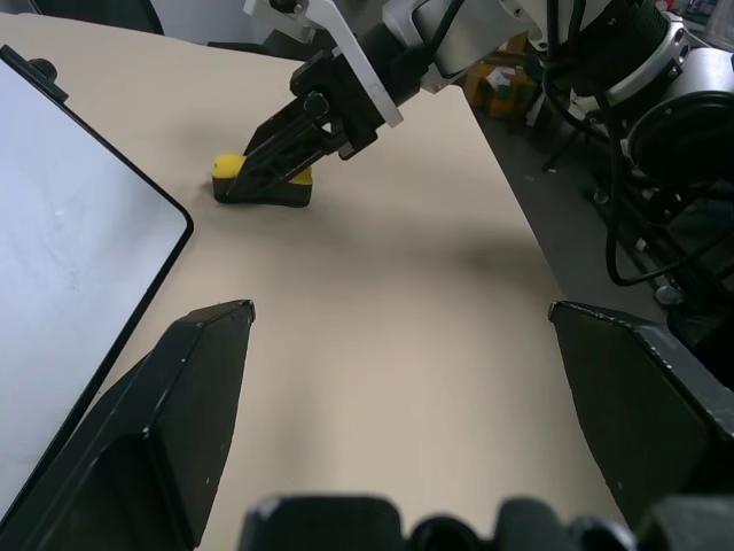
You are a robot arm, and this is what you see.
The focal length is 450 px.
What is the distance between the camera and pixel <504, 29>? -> 24.8cm
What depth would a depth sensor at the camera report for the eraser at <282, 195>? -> 31.6cm
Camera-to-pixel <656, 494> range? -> 6.7cm
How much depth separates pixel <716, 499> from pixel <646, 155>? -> 20.6cm
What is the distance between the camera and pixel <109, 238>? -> 22.9cm
